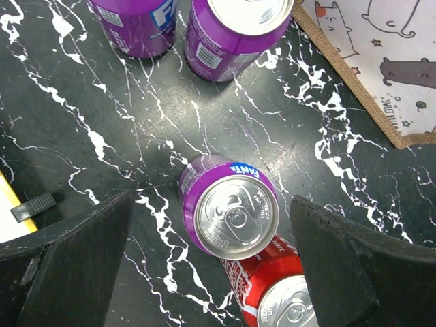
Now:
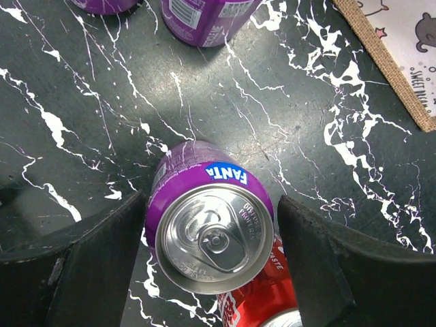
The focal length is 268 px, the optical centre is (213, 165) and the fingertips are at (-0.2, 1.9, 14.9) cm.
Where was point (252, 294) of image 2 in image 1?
[260, 269]
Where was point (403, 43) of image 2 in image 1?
[373, 78]
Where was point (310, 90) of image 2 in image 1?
[302, 115]
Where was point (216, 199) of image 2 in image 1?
[237, 187]
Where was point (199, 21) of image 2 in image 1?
[219, 64]
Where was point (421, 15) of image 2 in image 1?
[382, 59]
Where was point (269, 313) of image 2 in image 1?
[274, 279]
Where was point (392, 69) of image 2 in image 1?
[366, 98]
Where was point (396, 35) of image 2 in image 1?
[367, 73]
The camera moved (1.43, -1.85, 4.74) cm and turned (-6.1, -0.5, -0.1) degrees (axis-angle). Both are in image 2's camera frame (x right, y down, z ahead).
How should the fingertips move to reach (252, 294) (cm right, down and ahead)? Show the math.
Match in image 1: (260, 269)
Lens distortion: small
Without the rotation = (260, 269) rotated by (6.1, 0.5, 0.1) degrees = (261, 238)
Disparity in y = 238 - 294 = -56 px
Pixels from centre = 238 - 165 = 73 px
Depth = (focal length × move down - pixels from centre × move ahead) / disparity = (268 × (-1.85) - 73 × 4.74) / (-56) = (-495.8 - 346.02) / (-56) = -841.82 / (-56) = 15.0 cm
Right of the camera = (x - centre x) × depth / focal length = (252 - 213) × 15.0 / 268 = 2.2 cm
Down from the camera = (y - centre y) × depth / focal length = (294 - 165) × 15.0 / 268 = 7.2 cm
From the fingertips = (right, down, depth) - fingertips = (2.2, 7.2, 15.0) - (-0.2, 1.9, 14.9) = (2.4, 5.3, 0.1) cm
Is that point where the fingertips would close? no
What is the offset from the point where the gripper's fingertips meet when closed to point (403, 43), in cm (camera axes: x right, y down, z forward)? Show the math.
Match in image 1: (373, 78)
Lens distortion: small
Without the rotation = (373, 78) rotated by (6.1, 0.5, 0.1) degrees = (383, 45)
Disparity in x = 383 - 403 = -20 px
Pixels from centre = 383 - 213 = 170 px
Depth = (focal length × move right - pixels from centre × move ahead) / disparity = (268 × 1.43 - 170 × 4.74) / (-20) = (383.24 - 805.8) / (-20) = -422.56 / (-20) = 21.1 cm
Right of the camera ≈ 15.2 cm
Down from the camera ≈ -9.8 cm
From the fingertips = (right, down, depth) - fingertips = (15.2, -9.8, 21.1) - (-0.2, 1.9, 14.9) = (15.4, -11.7, 6.2) cm
Is that point where the fingertips would close? no
